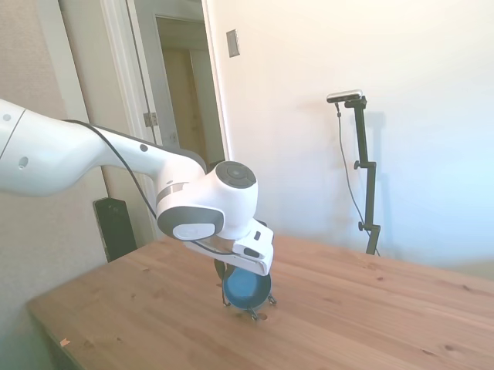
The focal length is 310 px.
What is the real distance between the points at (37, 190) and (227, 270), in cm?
42.8
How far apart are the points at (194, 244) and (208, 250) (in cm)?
3.3
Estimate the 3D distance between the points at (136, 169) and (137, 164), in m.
0.01
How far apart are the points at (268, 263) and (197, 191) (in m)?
0.22
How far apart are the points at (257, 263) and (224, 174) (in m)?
0.23
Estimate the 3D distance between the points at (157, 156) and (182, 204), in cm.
11.8
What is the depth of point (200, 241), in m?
0.65
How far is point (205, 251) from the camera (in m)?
0.66
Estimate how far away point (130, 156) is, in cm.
52.1
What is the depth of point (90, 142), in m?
0.43
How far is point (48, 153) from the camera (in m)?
0.37
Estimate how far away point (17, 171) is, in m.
0.36
